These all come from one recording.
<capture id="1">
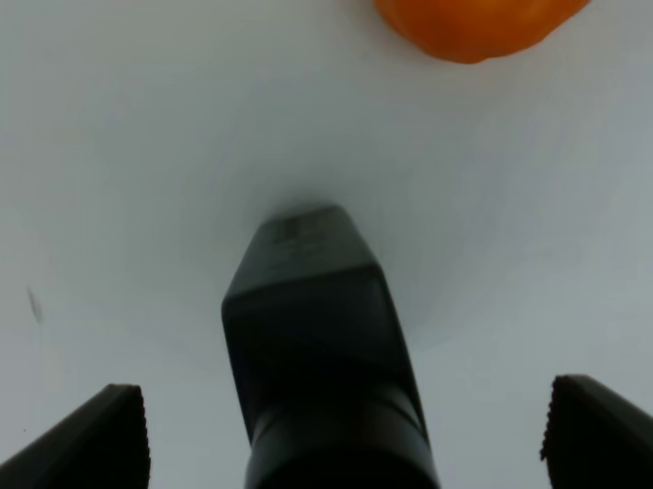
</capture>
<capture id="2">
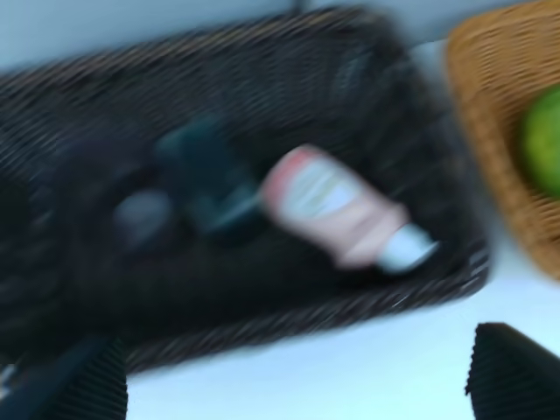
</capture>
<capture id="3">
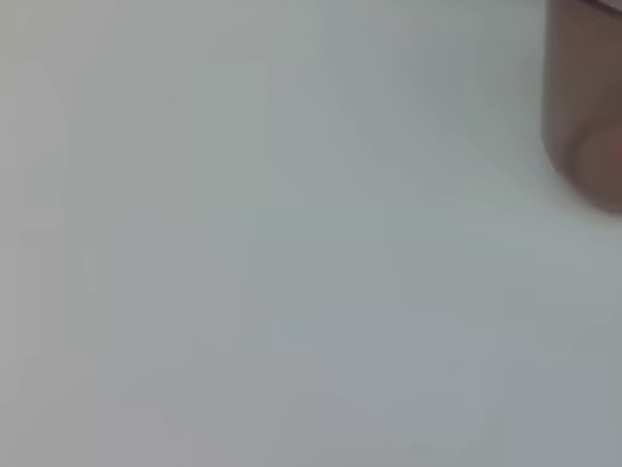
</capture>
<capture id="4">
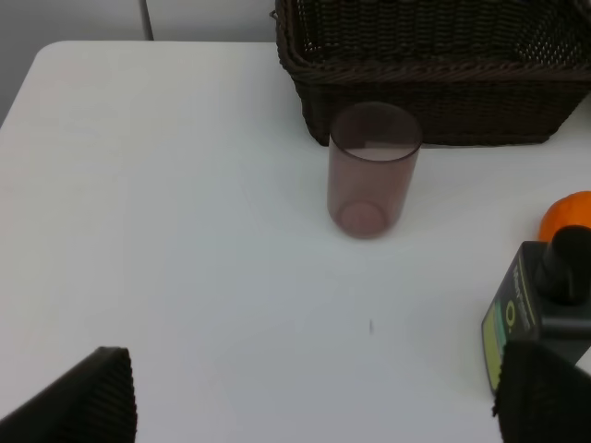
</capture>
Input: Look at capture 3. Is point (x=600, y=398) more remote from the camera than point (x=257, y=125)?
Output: No.
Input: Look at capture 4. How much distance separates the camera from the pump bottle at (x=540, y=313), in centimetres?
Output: 30.5
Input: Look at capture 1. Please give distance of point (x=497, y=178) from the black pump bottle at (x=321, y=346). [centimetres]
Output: 12.3
